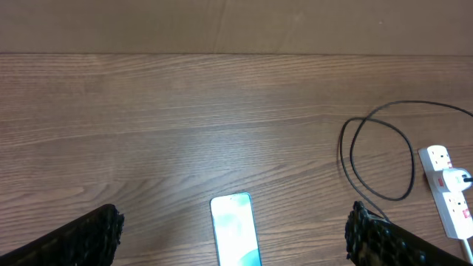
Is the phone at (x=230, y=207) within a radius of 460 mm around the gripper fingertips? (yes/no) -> Yes.
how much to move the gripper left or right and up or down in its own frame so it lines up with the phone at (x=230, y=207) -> 12 mm to the left / 245 mm down.
